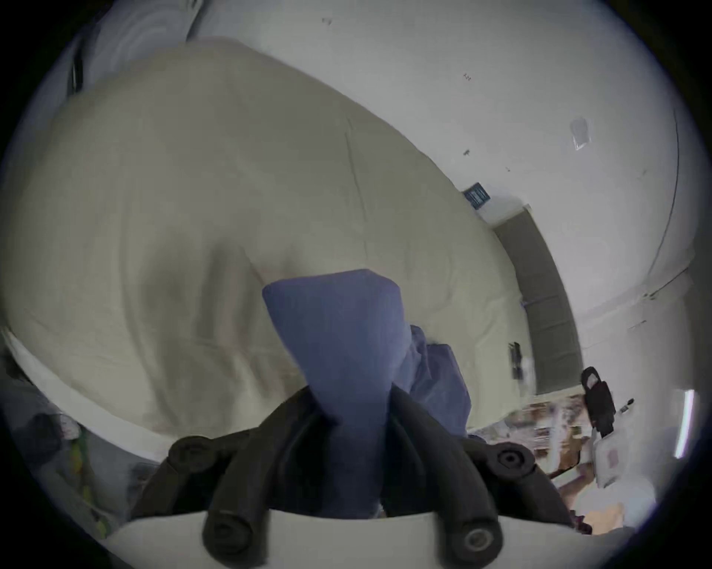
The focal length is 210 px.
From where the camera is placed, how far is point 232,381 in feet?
0.59

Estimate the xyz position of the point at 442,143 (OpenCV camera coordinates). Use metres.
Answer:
(0.459, -0.763, 0.898)

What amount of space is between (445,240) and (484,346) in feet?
1.13

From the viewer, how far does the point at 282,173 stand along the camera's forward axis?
312mm

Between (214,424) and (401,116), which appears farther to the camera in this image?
(401,116)

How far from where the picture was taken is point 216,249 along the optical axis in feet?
0.70

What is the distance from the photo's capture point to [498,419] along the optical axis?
499 millimetres

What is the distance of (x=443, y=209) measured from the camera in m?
0.71

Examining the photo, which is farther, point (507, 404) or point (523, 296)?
point (523, 296)

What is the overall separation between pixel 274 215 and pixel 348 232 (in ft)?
0.42

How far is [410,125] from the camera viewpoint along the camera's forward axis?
839 mm

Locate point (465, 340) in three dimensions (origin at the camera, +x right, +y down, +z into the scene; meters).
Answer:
(0.278, 0.140, 0.477)

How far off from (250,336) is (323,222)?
0.21 meters

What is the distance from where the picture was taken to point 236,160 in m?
0.27

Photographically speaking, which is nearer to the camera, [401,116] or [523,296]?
[401,116]

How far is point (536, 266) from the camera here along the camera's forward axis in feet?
3.02

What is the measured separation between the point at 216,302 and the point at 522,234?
5.005 feet

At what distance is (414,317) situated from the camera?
380 mm

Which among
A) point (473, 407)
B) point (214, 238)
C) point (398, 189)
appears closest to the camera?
point (214, 238)

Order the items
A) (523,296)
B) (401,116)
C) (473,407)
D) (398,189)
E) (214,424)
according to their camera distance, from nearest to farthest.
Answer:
(214,424)
(473,407)
(398,189)
(401,116)
(523,296)

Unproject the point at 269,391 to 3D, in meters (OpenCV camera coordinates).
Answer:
(-0.095, 0.115, 0.198)

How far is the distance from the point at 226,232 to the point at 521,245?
145.5cm

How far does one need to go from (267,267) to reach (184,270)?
0.10 m
